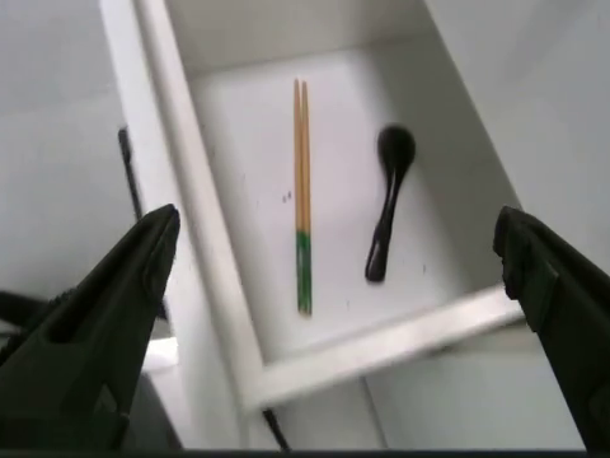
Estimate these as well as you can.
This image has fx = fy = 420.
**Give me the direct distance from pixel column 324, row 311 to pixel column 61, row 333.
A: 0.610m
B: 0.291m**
B

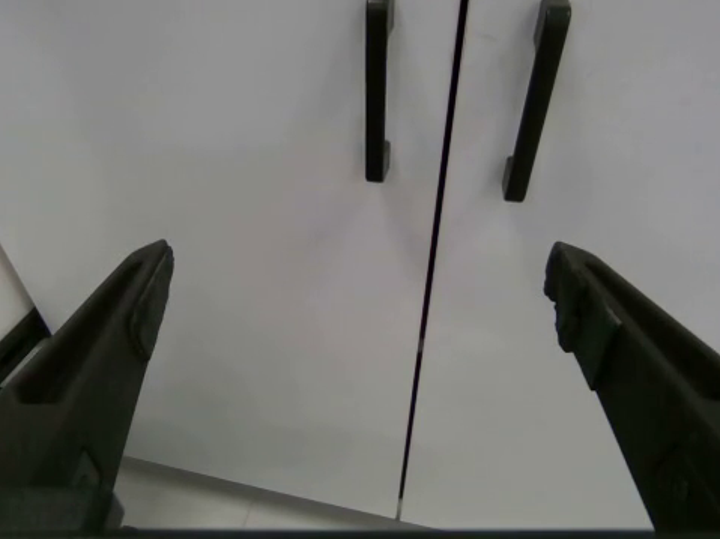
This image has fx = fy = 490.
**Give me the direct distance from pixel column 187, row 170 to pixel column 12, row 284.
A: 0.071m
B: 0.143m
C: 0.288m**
C

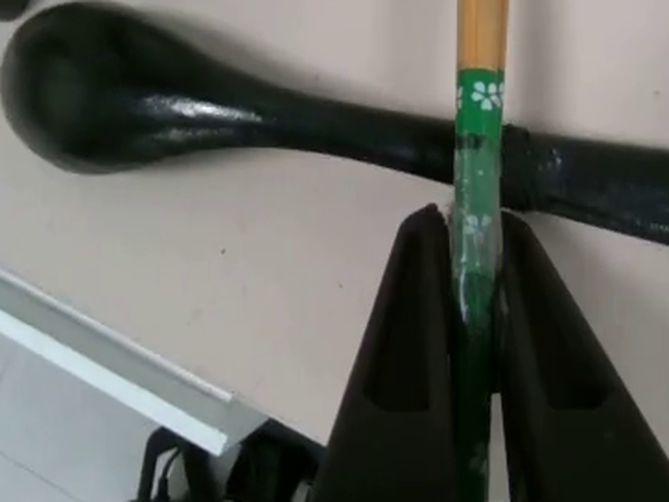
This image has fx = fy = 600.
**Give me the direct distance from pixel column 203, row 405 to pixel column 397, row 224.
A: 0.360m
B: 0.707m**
A

